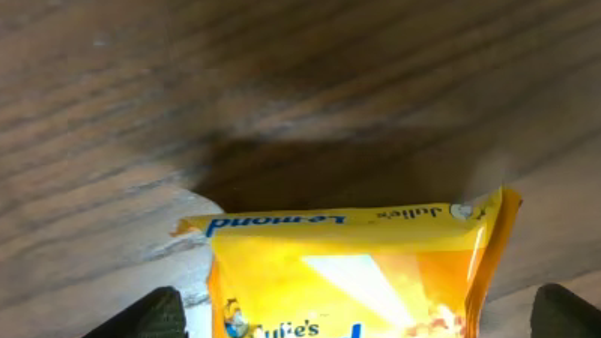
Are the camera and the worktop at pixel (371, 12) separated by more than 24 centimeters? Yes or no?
No.

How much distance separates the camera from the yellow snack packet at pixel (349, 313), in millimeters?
The estimated depth of the yellow snack packet at pixel (349, 313) from the camera is 105 millimeters.

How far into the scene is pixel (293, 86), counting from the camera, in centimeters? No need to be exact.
Relative to the camera, pixel (293, 86) sits at a depth of 12 centimeters.

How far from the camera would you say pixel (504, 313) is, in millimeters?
The z-distance from the camera to pixel (504, 313) is 131 millimeters.

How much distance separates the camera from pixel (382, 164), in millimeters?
Pixel (382, 164) appears at a camera distance of 122 millimeters.

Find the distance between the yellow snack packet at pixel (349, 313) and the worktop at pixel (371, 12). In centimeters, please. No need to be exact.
The estimated distance from the worktop at pixel (371, 12) to the yellow snack packet at pixel (349, 313) is 7 centimeters.

